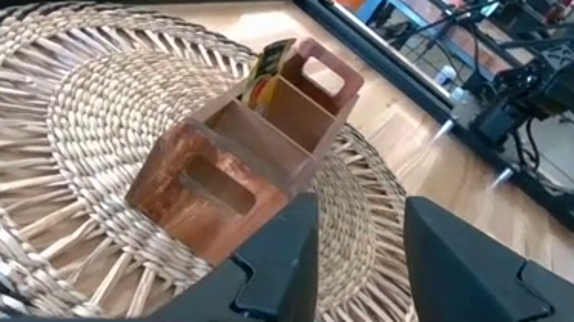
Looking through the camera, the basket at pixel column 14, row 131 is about 0.288 meters away.
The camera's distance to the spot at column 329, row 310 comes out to 0.309 meters.
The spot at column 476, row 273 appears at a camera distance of 0.070 meters.
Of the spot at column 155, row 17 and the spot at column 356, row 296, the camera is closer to the spot at column 356, row 296.
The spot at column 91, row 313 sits 0.232 meters from the camera.
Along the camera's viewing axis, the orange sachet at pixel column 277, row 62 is 0.380 meters out.
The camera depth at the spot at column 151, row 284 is 0.259 meters.
